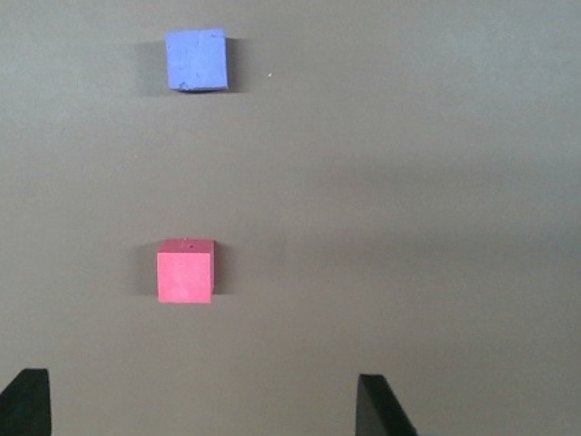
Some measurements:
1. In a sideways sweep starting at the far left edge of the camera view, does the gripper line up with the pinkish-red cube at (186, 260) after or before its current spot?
Before
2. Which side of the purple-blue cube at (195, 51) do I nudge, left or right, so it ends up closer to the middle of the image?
Left
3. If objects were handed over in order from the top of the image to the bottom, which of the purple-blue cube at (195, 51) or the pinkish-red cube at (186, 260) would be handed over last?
The pinkish-red cube
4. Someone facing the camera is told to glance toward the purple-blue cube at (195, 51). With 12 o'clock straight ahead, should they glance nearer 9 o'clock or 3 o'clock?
3 o'clock
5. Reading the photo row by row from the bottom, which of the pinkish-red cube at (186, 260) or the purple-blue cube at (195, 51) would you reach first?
The pinkish-red cube
